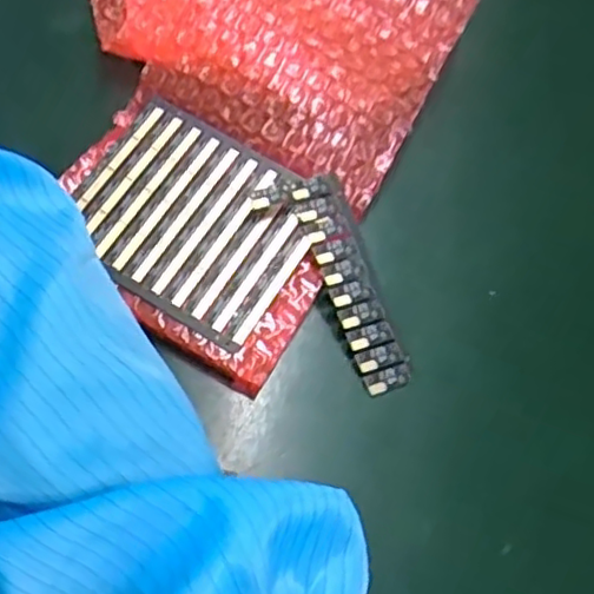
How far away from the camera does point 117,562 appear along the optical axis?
0.626 feet

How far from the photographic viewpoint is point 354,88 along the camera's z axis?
1.190 ft

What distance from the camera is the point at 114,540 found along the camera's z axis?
0.191 metres

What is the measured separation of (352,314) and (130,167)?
0.117 m

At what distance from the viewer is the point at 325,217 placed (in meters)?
0.331

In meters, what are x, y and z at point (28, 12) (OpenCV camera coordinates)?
(-0.138, -0.142, 0.380)

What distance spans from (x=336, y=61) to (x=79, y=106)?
0.125 metres

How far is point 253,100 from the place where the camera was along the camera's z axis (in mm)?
352

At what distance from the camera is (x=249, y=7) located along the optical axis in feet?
1.199

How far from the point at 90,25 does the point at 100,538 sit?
28.2 cm

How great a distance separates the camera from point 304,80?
1.175 feet

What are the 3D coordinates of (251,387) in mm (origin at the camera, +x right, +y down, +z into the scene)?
(-20, 38, 298)

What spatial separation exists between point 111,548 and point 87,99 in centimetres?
25.0

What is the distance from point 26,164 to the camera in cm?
24.6

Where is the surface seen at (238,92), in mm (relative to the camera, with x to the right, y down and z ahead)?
(-29, -91, 351)

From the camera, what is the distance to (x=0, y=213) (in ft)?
0.784

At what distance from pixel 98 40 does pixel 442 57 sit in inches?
6.65
